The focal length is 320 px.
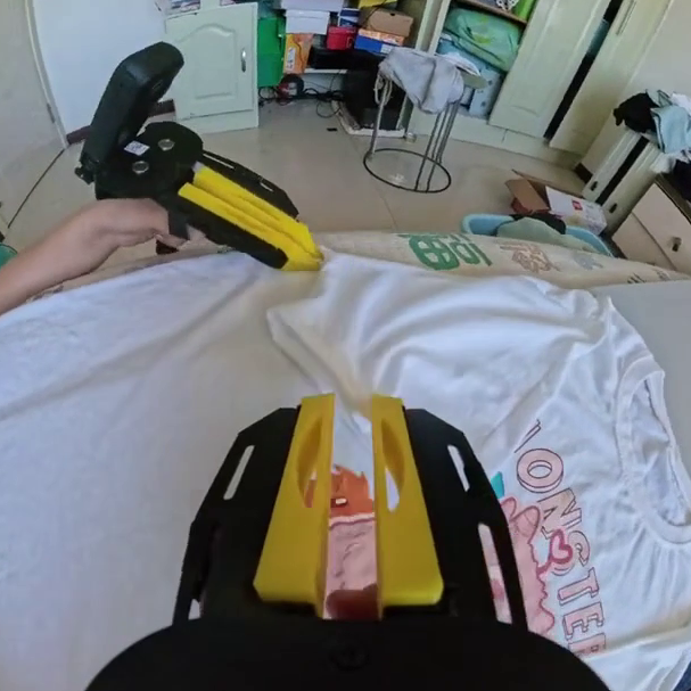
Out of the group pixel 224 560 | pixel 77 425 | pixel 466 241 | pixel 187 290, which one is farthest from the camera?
pixel 466 241

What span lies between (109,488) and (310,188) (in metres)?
1.317

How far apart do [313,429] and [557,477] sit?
0.684 feet

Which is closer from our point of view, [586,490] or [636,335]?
[586,490]

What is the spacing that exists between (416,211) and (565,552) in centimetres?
126.4

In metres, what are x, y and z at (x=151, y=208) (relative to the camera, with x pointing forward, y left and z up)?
(0.207, 0.142, 0.107)

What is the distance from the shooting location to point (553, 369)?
0.245 m

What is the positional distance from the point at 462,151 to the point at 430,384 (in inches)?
75.88

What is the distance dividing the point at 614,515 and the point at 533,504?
0.304 feet

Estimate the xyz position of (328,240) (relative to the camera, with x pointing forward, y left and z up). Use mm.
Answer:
(321, 18, 107)

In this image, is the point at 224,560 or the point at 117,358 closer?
the point at 224,560

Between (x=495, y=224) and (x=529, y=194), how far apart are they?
26.13 inches

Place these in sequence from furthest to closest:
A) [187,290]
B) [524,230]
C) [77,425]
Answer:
[524,230]
[187,290]
[77,425]

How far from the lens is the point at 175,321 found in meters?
0.229

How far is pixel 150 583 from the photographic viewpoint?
0.434 ft

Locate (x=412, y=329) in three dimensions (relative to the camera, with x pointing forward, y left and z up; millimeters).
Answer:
(245, -51, 13)

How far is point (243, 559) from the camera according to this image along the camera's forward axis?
57 millimetres

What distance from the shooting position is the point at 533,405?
224mm

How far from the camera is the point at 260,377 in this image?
0.210 metres

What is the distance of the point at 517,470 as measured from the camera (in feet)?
0.640

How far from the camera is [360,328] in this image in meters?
0.239

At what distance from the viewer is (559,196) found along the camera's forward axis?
1.153 meters

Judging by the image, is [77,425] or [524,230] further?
[524,230]
